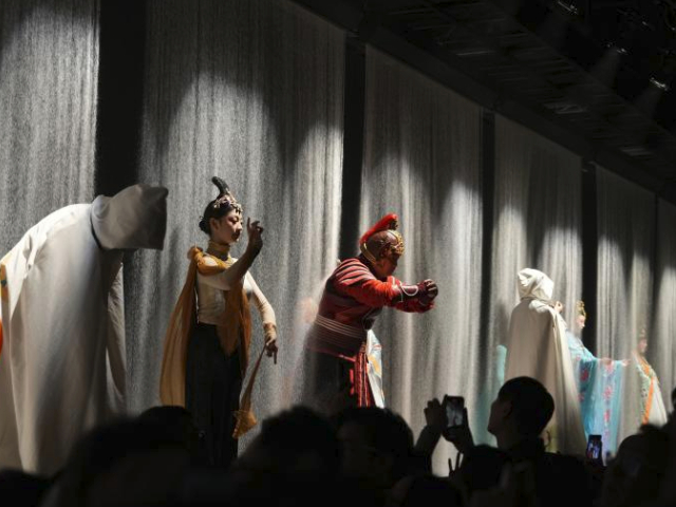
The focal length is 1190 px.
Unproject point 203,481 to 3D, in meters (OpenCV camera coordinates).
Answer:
(-0.10, 0.16, 0.86)

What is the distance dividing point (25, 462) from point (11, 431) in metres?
0.18

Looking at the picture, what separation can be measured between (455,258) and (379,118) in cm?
141

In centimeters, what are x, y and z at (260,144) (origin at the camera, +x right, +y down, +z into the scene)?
(-44, -62, 671)

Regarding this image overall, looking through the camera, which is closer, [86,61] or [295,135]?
[86,61]

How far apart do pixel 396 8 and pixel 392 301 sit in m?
2.55

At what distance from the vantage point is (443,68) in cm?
941

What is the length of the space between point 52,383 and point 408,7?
15.9 ft

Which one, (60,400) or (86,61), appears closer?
(60,400)

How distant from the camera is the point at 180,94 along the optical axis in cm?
618

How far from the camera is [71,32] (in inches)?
215

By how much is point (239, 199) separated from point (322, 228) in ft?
2.74

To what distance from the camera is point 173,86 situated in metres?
6.14

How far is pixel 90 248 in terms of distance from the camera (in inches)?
179

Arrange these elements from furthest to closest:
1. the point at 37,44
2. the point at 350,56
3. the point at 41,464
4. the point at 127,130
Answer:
the point at 350,56
the point at 127,130
the point at 37,44
the point at 41,464

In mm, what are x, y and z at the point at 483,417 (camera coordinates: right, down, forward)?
(1147, 1297, 9370)

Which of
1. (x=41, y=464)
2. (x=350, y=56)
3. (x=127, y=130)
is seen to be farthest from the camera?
(x=350, y=56)

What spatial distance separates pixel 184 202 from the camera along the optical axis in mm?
6121

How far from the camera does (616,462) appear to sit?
101 inches

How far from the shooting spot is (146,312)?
591 cm

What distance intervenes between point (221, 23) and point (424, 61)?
2.93 metres

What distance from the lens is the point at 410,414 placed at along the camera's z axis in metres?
8.25

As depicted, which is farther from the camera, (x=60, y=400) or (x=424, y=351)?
(x=424, y=351)
